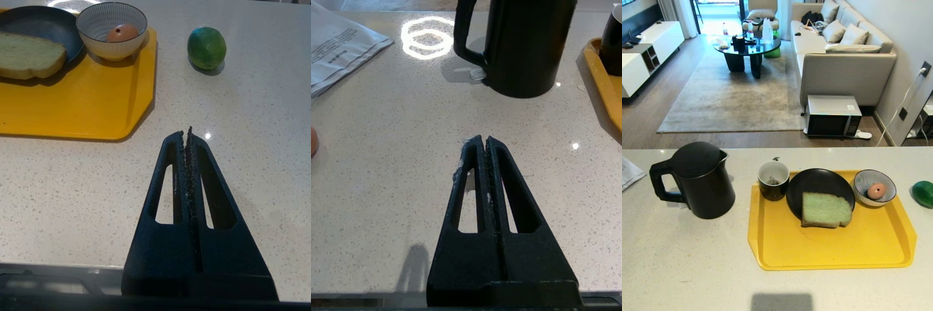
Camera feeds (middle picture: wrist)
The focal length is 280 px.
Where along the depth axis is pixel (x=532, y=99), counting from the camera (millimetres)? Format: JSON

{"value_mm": 492}

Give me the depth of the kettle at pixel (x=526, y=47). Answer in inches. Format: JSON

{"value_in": 16.5}

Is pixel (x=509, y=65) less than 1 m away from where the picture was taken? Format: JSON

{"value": true}

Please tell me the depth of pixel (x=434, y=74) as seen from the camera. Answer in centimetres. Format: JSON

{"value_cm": 52.2}

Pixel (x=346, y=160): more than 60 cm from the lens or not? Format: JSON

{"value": false}

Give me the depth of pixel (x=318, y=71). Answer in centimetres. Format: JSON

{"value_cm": 49.9}

